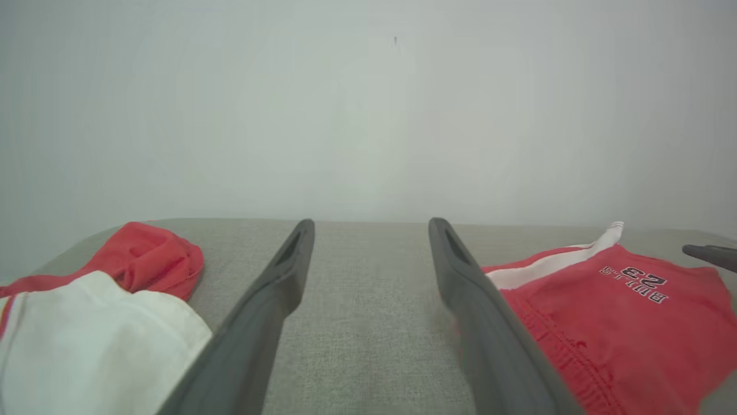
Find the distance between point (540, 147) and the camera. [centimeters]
52.8
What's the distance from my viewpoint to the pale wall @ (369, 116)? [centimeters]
47.9
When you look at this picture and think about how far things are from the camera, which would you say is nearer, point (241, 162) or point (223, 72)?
point (223, 72)
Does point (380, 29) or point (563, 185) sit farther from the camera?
point (563, 185)
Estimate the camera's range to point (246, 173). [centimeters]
50.5
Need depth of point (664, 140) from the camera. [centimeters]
54.0
